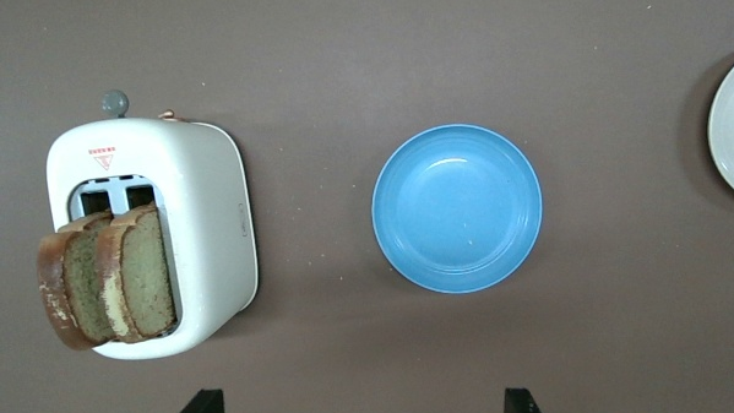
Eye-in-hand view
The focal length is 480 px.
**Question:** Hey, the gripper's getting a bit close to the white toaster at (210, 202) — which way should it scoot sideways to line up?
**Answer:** left

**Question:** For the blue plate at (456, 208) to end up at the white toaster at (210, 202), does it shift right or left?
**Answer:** left

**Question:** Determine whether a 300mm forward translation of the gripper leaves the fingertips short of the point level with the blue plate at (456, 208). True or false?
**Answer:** true

